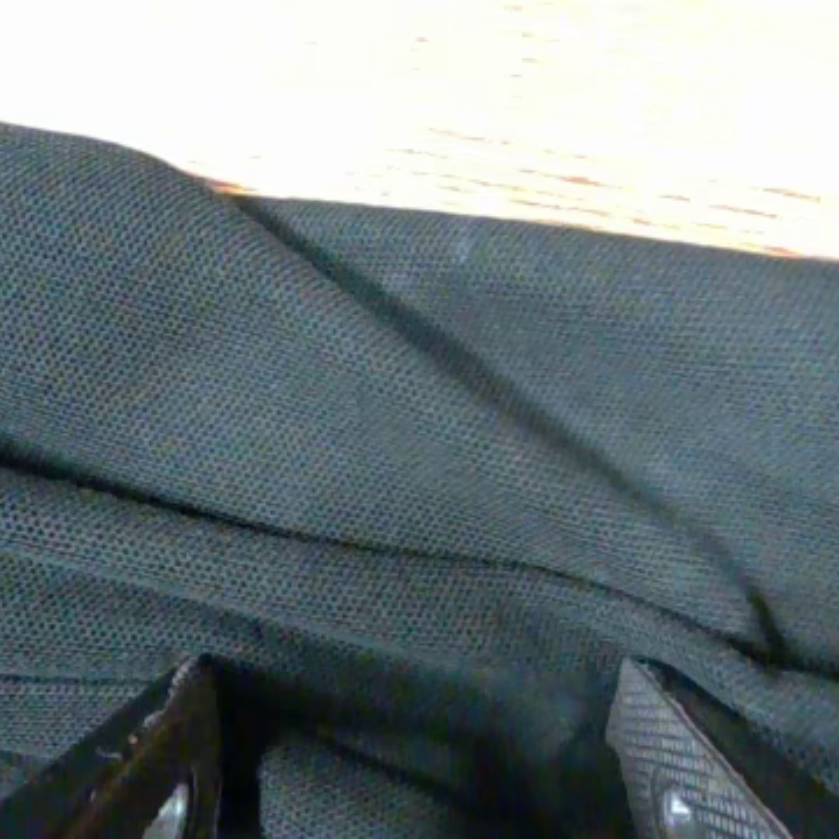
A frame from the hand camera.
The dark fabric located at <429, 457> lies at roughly 0.094 m from the camera.
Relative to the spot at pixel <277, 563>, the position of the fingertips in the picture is lower.
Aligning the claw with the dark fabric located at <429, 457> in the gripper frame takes 0.001 m to the left and 0.027 m up.
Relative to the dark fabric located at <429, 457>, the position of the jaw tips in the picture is lower.
